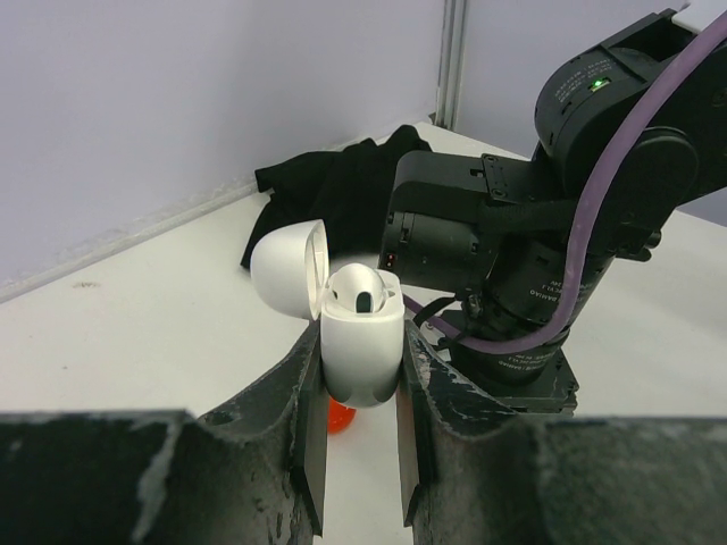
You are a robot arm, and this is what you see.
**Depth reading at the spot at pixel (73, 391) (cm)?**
Looks like 40.0 cm.

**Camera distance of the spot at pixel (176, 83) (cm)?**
Its depth is about 52.5 cm.

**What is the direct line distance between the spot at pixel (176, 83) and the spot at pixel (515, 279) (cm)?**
Around 48.5 cm, point to point.

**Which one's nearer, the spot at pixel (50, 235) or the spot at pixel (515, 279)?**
Looks like the spot at pixel (515, 279).

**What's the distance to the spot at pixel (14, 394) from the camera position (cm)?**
39.7 cm, roughly.

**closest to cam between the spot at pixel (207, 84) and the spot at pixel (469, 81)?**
The spot at pixel (207, 84), I think.

